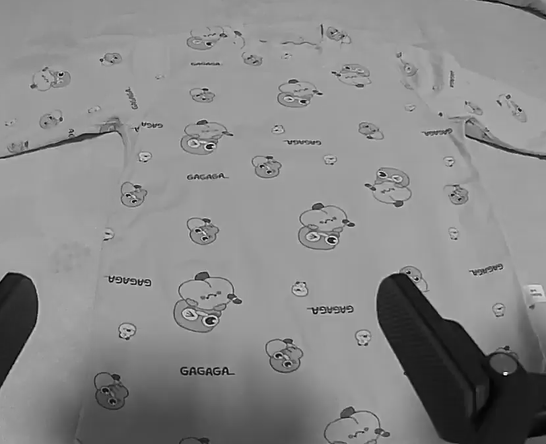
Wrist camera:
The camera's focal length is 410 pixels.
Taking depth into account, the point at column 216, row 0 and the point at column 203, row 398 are 45.4 cm apart.
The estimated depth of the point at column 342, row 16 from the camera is 46.5 cm.
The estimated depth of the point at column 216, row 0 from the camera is 45.5 cm.
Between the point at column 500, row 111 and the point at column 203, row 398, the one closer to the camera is the point at column 203, row 398.
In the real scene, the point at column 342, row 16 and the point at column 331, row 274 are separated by 35.0 cm, point to point.
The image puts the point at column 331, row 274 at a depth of 28.8 cm.
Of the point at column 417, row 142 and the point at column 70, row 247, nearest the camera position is the point at column 70, row 247.
